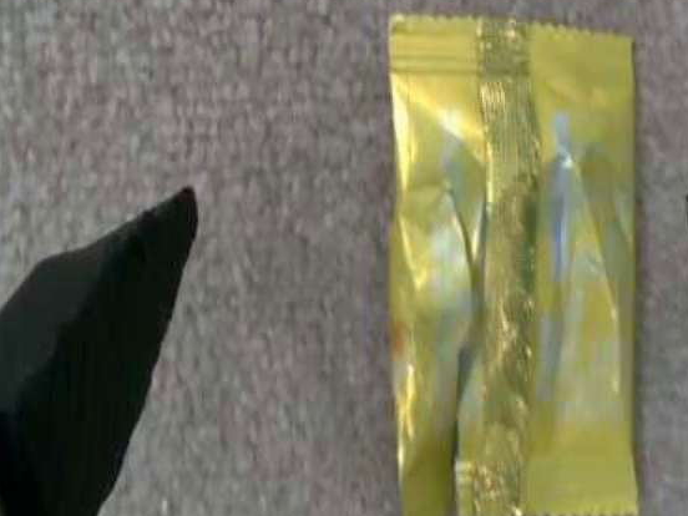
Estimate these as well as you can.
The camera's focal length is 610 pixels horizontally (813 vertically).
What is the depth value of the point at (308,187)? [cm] 14.7 cm
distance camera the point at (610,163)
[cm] 13.7 cm
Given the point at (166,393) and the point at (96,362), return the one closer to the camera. the point at (96,362)
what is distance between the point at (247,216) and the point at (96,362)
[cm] 6.0 cm
